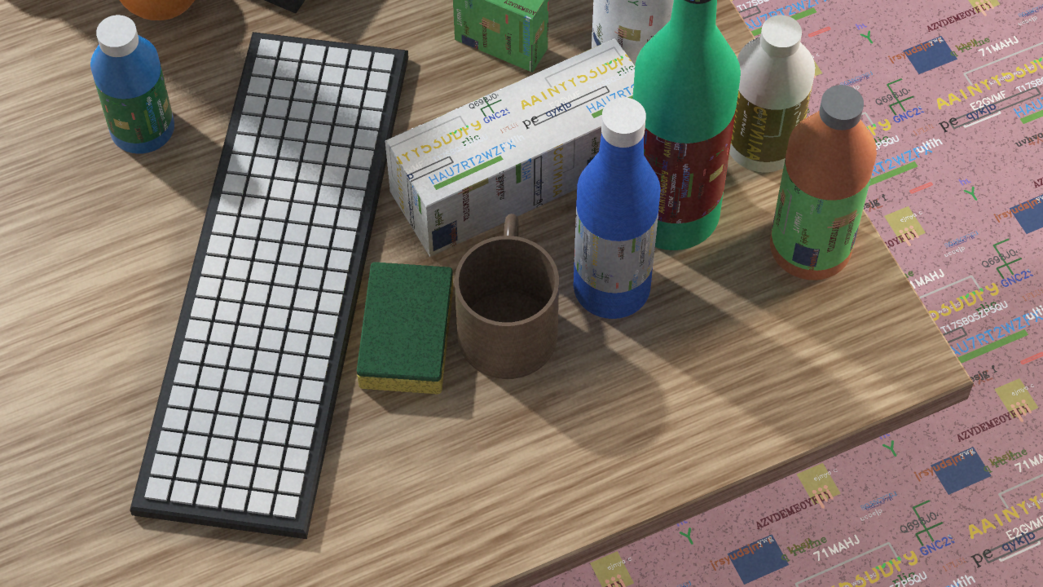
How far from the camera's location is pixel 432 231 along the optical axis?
1.663 meters

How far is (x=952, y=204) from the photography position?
8.651 feet

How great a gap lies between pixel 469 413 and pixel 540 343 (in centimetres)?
7.6

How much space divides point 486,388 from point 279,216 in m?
0.217

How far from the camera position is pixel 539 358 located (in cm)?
163.0

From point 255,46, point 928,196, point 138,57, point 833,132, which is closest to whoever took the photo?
point 833,132

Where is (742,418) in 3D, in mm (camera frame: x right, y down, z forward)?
(166, 94, 1624)

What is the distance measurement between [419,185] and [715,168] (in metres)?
0.224

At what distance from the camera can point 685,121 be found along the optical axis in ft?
5.062

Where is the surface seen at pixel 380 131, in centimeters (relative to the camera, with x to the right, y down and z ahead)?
(-11.3, -12.9, 173.6)

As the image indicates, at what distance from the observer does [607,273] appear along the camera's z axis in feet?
5.277

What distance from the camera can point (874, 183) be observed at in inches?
104.42

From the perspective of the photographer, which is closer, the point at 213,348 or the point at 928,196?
the point at 213,348

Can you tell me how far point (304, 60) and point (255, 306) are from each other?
0.232 m

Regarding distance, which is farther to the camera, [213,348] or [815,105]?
[815,105]

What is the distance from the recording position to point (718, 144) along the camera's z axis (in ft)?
5.199

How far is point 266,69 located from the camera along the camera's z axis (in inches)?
69.42
